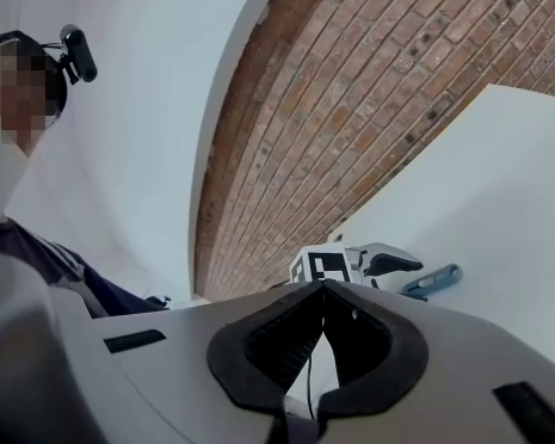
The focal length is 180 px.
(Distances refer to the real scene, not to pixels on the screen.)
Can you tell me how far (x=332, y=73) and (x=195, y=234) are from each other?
50.94 inches

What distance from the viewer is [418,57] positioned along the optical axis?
263 millimetres

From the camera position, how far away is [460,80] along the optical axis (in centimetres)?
23.7

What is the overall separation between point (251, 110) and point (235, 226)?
69.1cm

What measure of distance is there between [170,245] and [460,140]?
1821 mm

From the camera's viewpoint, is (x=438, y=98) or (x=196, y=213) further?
(x=196, y=213)

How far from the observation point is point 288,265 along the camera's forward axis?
1191mm

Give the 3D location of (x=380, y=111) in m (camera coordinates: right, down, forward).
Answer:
(0.300, -0.332, 0.417)

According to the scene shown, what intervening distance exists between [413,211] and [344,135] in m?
0.342

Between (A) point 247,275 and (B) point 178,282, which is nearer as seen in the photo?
(A) point 247,275

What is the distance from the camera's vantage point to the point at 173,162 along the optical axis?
2.536 ft

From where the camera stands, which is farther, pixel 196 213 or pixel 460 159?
pixel 196 213

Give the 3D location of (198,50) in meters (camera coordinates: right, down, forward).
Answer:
(-0.272, -0.494, 0.397)

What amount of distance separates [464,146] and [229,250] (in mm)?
1399

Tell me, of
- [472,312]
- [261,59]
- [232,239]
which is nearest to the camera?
[472,312]

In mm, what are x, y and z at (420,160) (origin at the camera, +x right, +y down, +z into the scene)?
(385, -160, 369)

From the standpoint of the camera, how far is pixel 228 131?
2.262 feet

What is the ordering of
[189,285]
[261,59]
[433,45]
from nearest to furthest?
[433,45]
[261,59]
[189,285]

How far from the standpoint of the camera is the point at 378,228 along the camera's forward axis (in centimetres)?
42.8

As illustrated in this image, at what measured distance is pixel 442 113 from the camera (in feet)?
1.074

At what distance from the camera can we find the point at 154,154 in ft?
2.620

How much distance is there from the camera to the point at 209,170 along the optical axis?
0.884m

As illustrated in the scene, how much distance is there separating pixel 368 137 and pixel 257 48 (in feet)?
1.566
